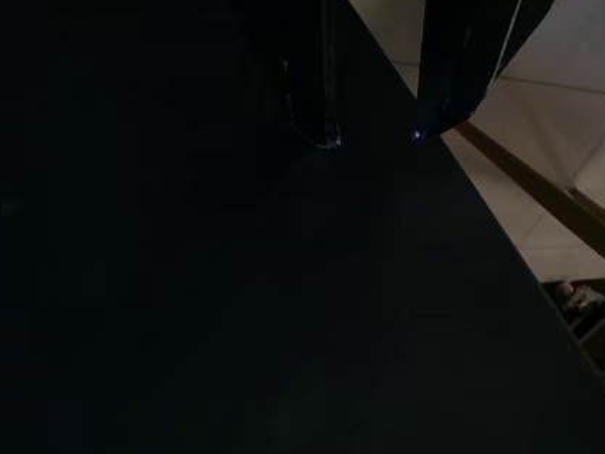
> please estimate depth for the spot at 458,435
Approx. 3.7 inches
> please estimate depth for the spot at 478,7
Approx. 2.8 inches
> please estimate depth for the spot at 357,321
Approx. 3.9 inches
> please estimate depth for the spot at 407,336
Approx. 3.9 inches
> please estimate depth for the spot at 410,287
Approx. 4.1 inches
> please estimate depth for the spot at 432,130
Approx. 3.6 inches
